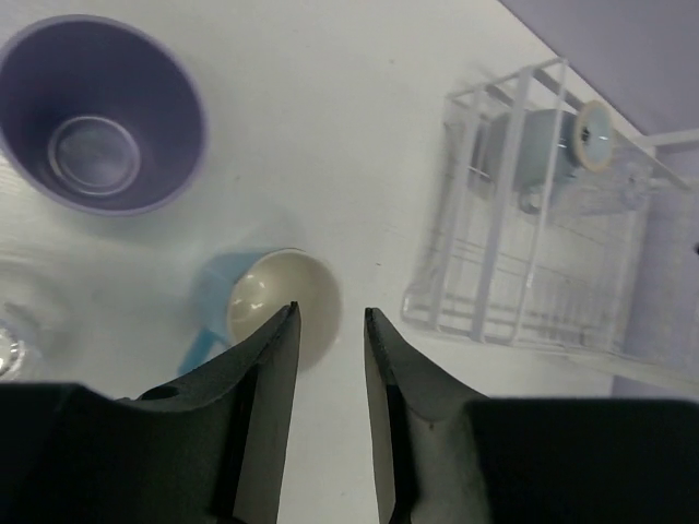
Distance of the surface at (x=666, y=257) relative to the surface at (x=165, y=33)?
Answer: 840 mm
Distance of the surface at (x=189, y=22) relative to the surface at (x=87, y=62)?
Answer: 142 mm
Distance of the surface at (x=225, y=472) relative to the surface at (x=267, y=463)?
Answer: 30 mm
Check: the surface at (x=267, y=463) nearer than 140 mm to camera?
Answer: Yes
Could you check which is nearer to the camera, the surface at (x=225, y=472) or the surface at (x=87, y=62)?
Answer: The surface at (x=225, y=472)
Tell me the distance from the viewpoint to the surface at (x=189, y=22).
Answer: 325 mm
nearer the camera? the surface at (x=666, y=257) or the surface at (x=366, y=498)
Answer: The surface at (x=366, y=498)
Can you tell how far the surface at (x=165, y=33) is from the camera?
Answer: 317 mm
